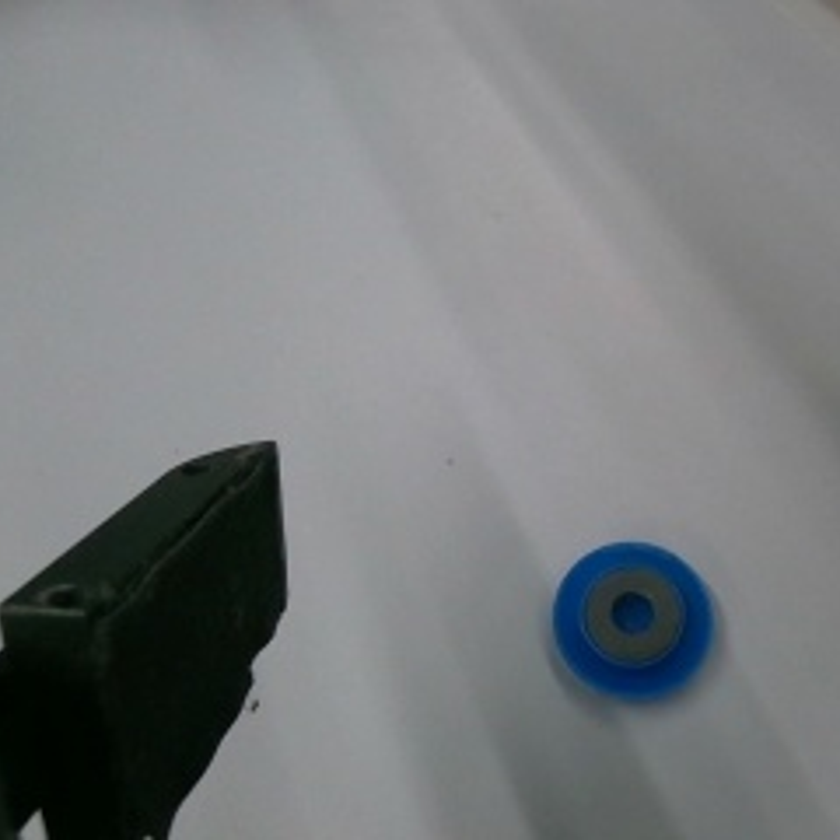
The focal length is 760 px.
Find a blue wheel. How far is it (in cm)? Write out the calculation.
Location: (631, 607)
Edge pixels: (554, 621), (712, 621)
Size in the image = 712 - 554 = 158 px
True size ≈ 3.0 cm
Depth = focal length * true size / size in the image = 760 * 3.0 / 158 = 14.4 cm
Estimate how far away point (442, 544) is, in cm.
15.9
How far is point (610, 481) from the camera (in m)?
0.161
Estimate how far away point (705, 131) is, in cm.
21.1
